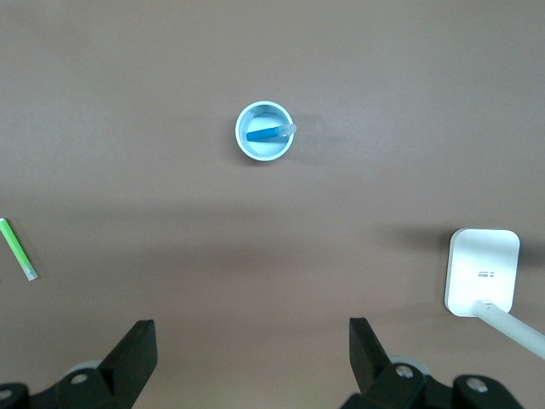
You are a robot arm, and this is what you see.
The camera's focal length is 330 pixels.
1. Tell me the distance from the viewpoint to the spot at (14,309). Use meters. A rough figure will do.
0.66 meters.
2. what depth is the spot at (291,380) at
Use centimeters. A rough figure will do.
66 centimeters.
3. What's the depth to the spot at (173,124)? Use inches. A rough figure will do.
23 inches.
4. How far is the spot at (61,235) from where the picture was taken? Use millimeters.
631 millimeters.
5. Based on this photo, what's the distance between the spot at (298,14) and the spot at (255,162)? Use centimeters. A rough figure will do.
27 centimeters.
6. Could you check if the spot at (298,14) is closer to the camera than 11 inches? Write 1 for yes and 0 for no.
0
